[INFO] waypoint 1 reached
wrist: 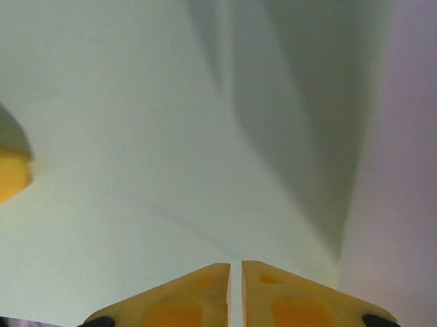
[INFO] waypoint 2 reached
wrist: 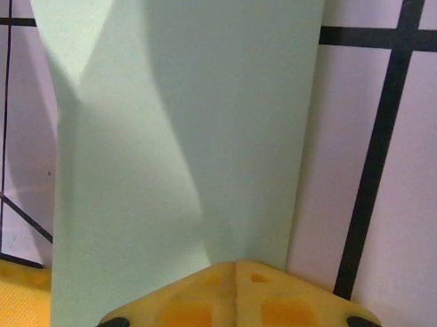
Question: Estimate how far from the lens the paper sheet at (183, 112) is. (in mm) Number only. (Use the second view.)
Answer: 102

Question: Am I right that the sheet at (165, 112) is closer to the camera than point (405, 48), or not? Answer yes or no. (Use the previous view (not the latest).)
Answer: no

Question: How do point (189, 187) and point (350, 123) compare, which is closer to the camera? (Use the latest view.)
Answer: point (350, 123)

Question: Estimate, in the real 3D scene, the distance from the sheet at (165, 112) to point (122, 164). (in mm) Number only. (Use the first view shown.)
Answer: 46

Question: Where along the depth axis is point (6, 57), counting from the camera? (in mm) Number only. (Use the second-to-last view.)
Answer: 197

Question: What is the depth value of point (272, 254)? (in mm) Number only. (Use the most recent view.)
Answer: 89

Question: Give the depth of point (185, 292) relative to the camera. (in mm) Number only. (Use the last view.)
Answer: 74

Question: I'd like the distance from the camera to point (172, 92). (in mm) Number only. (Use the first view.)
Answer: 129

